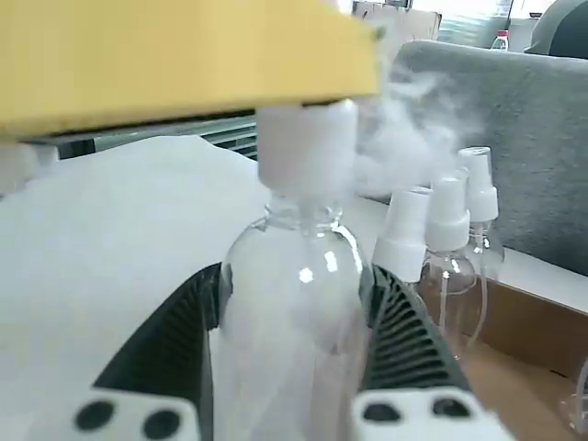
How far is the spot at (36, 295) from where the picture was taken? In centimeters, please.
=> 32.7 cm
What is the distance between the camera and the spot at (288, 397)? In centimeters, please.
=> 12.4 cm
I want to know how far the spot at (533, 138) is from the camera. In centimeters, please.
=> 44.0 cm
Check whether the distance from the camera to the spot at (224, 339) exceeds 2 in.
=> yes
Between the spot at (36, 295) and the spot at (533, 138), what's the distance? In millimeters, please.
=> 490 mm
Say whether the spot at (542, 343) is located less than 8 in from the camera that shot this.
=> no
